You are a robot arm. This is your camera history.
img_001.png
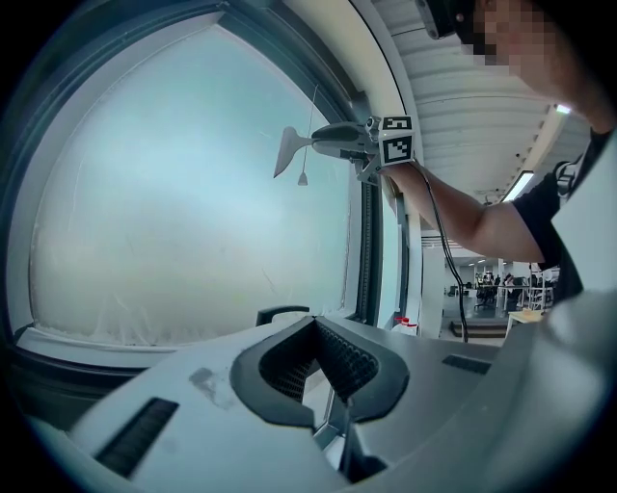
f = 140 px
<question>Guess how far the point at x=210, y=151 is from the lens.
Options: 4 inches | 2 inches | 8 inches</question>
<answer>8 inches</answer>
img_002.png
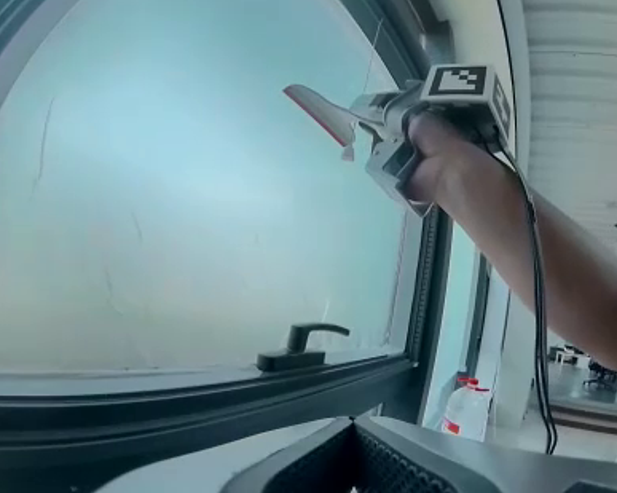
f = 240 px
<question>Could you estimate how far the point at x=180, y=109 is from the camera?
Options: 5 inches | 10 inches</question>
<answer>10 inches</answer>
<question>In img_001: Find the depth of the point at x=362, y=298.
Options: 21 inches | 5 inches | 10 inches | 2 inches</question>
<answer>21 inches</answer>
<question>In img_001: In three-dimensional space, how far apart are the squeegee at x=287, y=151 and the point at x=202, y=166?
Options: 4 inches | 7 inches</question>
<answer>7 inches</answer>
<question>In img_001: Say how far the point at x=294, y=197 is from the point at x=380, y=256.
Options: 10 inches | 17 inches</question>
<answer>17 inches</answer>
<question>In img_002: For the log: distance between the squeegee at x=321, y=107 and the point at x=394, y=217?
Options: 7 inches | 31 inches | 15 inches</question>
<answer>15 inches</answer>
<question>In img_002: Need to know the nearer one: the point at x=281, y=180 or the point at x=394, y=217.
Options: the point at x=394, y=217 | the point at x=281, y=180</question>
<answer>the point at x=281, y=180</answer>
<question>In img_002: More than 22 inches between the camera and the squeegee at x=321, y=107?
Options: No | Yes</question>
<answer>No</answer>
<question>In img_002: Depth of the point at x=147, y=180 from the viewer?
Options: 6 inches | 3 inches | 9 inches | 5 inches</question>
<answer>9 inches</answer>
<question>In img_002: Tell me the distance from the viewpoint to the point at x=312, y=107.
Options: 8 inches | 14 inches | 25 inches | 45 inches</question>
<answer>14 inches</answer>
